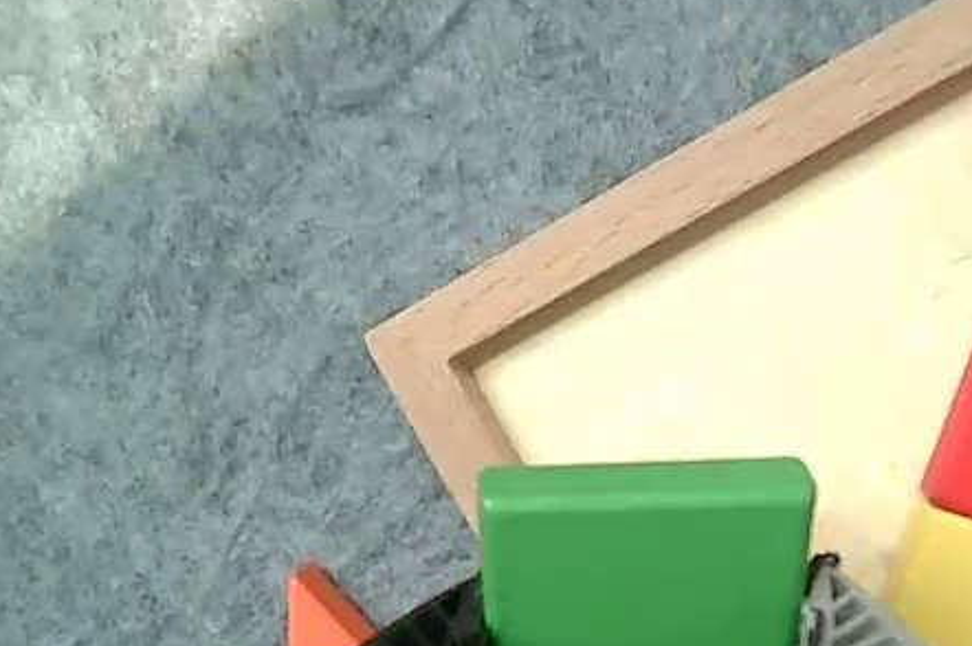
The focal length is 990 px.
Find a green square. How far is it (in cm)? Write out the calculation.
Position in the image: (638, 583)
Endpoints: (485, 607), (801, 597)
Apparent span = √((801 - 485)² + (607 - 597)²) = 316 px
True span ≈ 3.8 cm
Distance = focal length · true span / apparent span = 990 · 3.8 / 316 = 11.9 cm
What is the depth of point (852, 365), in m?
0.148
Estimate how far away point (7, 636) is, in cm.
18.3
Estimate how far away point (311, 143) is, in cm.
15.5
